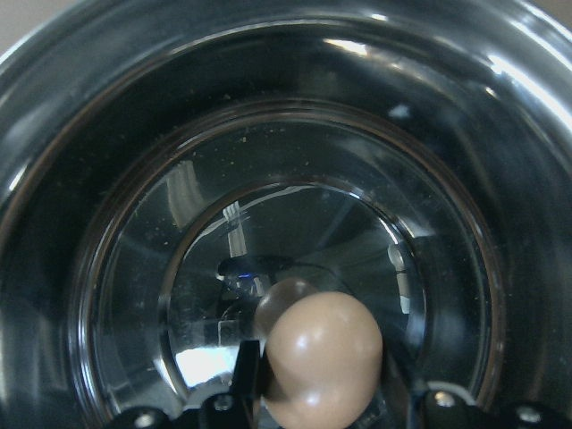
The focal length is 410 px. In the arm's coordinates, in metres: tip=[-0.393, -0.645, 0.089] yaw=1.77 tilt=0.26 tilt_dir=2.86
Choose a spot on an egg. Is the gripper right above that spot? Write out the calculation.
Egg: at (322, 357)
Spot straight below the gripper: (320, 364)
Error right in the image ≈ -0.003 m
Error up in the image ≈ 0.007 m
Image right, in the arm's axes = (cos(yaw), sin(yaw)) = (cos(1.77), sin(1.77)) = (-0.198, 0.980)
Image up, in the arm's axes = (-sin(yaw), cos(yaw)) = (-0.980, -0.198)
Move = error right × image right + error up × image up = -0.003 × (-0.198, 0.980) + 0.007 × (-0.980, -0.198) = (-0.006, -0.004) m
New position = tip + move = (-0.393, -0.645) + (-0.006, -0.004) = (-0.399, -0.649) m
Length of the move = √((-0.006)² + (-0.004)²) = 0.007 m
Lined up (within 0.02 m)? 0.007 < 0.02, so yes
